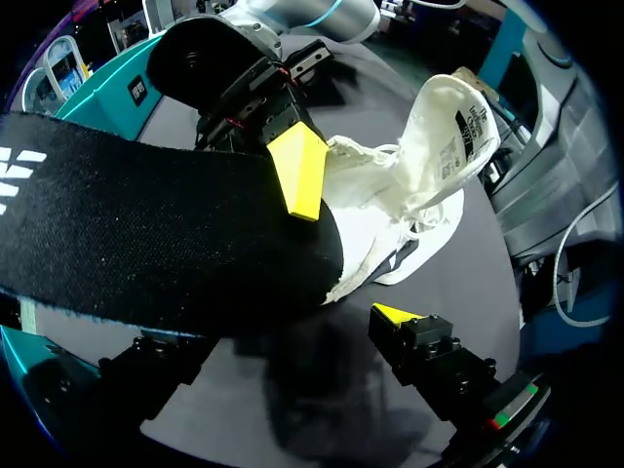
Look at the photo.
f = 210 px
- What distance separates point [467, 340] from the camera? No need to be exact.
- About 17 cm
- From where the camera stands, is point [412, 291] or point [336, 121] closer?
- Point [412, 291]
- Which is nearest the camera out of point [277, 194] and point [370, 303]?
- Point [277, 194]
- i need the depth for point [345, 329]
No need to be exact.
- About 18 cm
